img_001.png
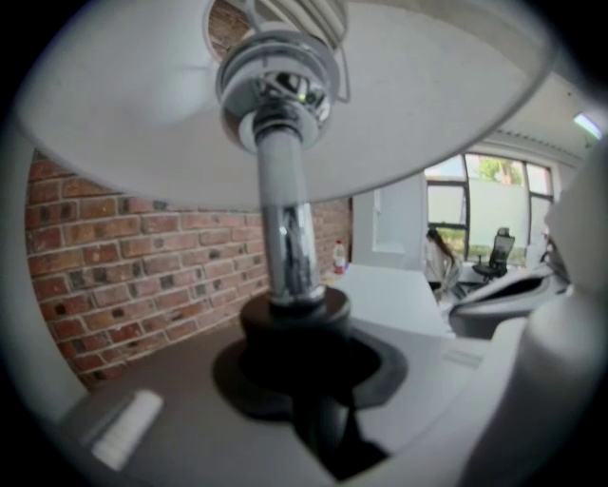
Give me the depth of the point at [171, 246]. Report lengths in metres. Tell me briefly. Depth: 0.34 m.
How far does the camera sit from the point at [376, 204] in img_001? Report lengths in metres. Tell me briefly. Around 1.62 m.
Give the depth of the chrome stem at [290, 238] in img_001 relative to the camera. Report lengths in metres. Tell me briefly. That's 0.06 m.
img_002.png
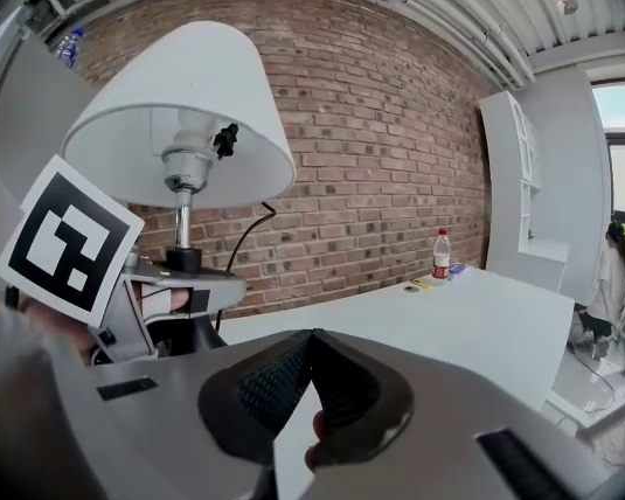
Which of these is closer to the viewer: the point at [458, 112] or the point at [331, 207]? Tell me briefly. The point at [331, 207] sits closer.
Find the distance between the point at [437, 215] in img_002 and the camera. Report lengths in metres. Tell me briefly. Around 0.88 m.
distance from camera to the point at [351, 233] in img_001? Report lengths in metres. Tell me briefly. 1.75 m or so.
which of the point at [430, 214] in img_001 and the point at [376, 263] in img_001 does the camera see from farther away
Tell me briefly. The point at [430, 214] in img_001 is deeper.
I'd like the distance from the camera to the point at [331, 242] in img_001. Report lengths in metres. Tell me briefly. I'd estimate 1.29 m.
